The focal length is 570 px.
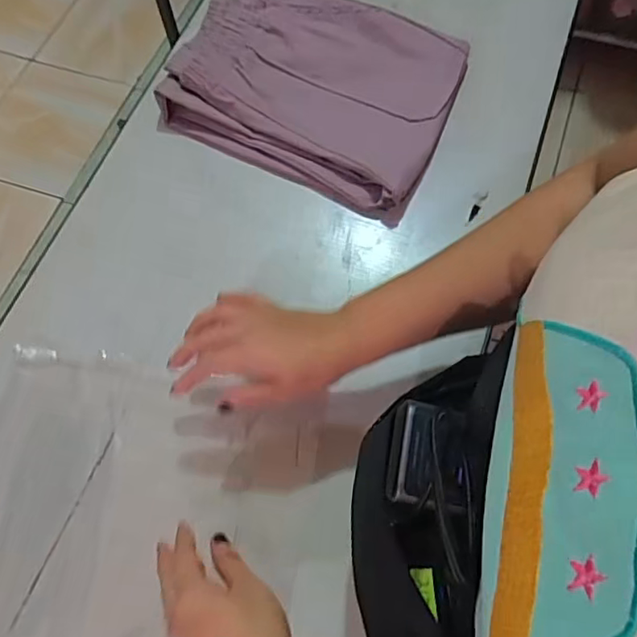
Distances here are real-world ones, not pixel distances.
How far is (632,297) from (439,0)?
675 mm

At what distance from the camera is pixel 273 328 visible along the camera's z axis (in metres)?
0.449

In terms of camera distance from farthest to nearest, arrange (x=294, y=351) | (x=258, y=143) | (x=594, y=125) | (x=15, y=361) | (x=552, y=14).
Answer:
(x=594, y=125) → (x=552, y=14) → (x=258, y=143) → (x=15, y=361) → (x=294, y=351)

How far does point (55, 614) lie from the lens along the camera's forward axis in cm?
47.2

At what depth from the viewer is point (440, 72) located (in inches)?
24.56

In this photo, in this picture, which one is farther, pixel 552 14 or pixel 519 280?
pixel 552 14

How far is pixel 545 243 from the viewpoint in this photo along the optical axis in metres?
0.367

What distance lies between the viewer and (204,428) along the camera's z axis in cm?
52.0

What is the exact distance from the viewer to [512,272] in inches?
15.10

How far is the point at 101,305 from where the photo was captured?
568mm

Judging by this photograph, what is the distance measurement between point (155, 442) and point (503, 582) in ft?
1.239

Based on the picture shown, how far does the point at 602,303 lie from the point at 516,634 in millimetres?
118

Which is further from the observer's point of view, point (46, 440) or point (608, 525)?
point (46, 440)

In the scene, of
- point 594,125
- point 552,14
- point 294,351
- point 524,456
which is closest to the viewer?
point 524,456

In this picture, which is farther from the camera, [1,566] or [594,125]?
[594,125]

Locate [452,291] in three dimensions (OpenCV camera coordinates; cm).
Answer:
(9.7, -1.9, 40.6)

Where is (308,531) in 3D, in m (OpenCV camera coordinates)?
(-0.007, 0.179, 0.484)

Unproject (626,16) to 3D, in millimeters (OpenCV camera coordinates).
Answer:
(782, -766, 1399)

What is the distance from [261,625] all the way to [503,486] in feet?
0.700

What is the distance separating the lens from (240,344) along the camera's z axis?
17.64 inches

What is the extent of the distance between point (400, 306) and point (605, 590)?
0.270m

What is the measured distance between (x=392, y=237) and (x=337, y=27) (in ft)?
0.837

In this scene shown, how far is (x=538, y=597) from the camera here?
185 mm
